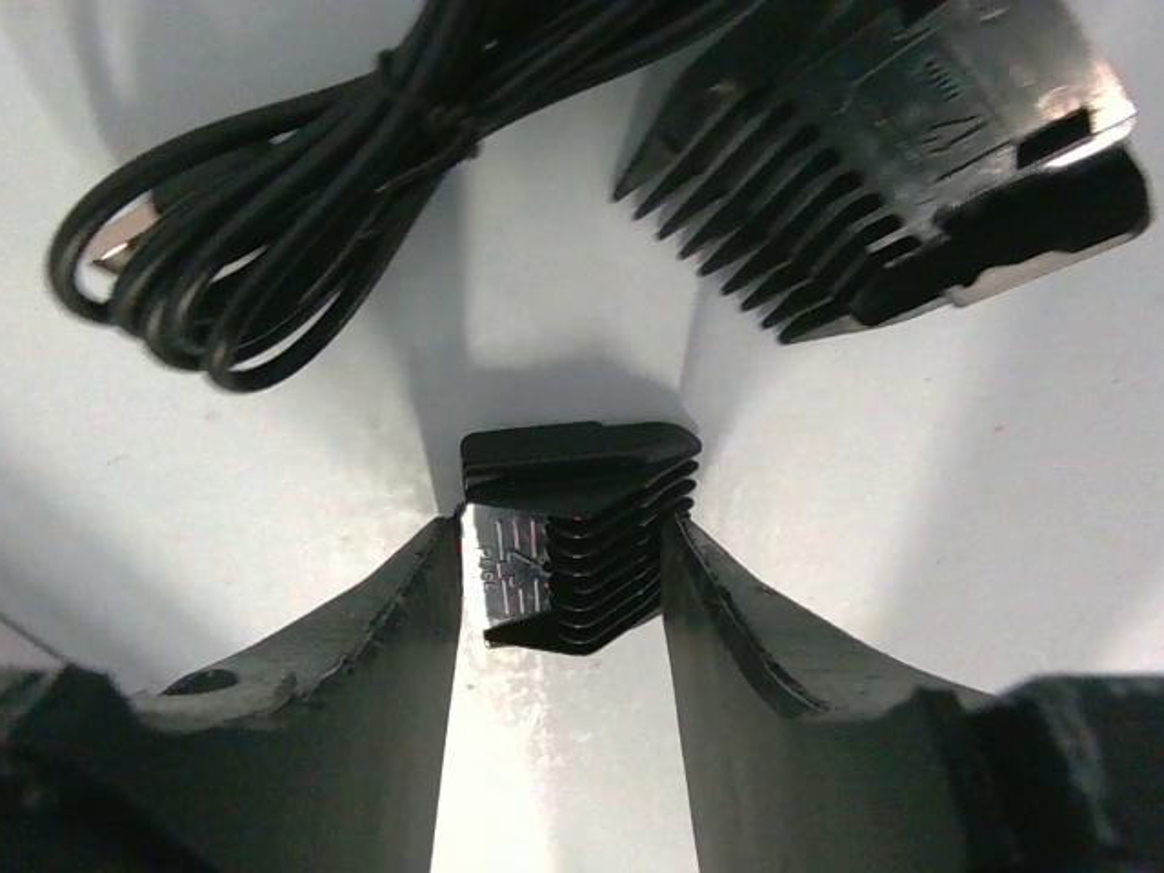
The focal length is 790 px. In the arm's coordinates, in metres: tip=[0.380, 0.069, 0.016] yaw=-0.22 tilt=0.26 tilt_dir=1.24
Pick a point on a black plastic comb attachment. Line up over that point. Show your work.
Black plastic comb attachment: at (577, 486)
Going straight down, the gripper lands at: (562, 529)
Gap right in the picture ≈ 0.002 m
Gap up in the picture ≈ 0.017 m
Picture right, in the arm's axes = (cos(yaw), sin(yaw)) = (cos(-0.22), sin(-0.22)) = (0.976, -0.218)
Picture up, in the arm's axes = (-sin(yaw), cos(yaw)) = (0.218, 0.976)
Move = gap right × picture right + gap up × picture up = 0.002 × (0.976, -0.218) + 0.017 × (0.218, 0.976) = (0.006, 0.016) m
New position = tip + move = (0.380, 0.069) + (0.006, 0.016) = (0.386, 0.085) m
Distance to move = √(0.006² + 0.016²) = 0.017 m
Lined up to begin with (within 0.02 m)? 0.017 < 0.02, so yes
